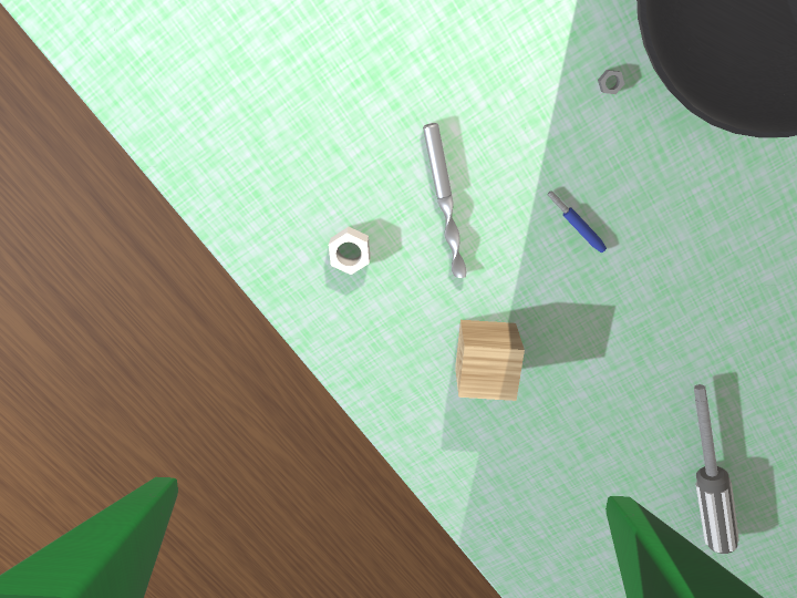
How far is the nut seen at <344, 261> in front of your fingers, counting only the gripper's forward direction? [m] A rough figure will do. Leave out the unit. 0.29
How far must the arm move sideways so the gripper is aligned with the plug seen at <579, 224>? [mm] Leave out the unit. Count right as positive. 114
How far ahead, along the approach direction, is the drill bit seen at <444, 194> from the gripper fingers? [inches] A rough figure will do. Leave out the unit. 11
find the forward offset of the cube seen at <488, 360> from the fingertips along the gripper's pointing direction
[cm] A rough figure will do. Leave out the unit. 26
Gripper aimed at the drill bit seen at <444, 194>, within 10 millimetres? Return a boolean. false
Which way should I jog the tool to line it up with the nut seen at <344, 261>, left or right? left
